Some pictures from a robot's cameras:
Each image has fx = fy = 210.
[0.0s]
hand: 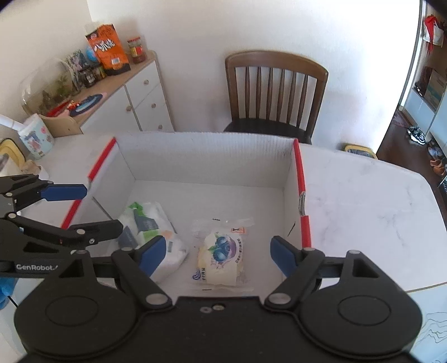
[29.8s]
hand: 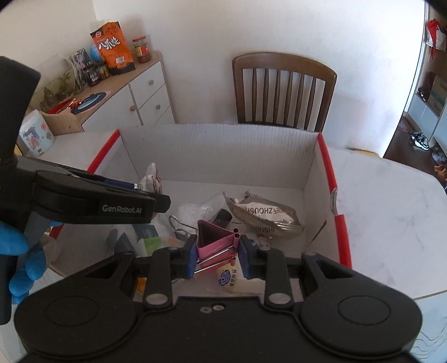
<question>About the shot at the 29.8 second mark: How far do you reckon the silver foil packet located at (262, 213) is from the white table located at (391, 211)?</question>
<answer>The distance from the silver foil packet located at (262, 213) to the white table located at (391, 211) is 0.248 m.</answer>
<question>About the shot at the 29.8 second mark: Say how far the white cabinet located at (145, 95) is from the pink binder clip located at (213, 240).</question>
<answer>The segment joining the white cabinet located at (145, 95) and the pink binder clip located at (213, 240) has a length of 0.875 m.</answer>
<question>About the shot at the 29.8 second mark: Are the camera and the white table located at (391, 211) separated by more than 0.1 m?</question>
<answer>Yes.</answer>
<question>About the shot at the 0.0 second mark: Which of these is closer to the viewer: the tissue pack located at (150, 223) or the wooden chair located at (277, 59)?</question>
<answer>The tissue pack located at (150, 223) and the wooden chair located at (277, 59) differ in depth, and the closer of them is the tissue pack.</answer>
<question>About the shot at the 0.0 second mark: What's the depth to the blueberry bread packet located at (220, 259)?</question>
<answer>From the lens, the blueberry bread packet located at (220, 259) is about 0.231 m away.</answer>
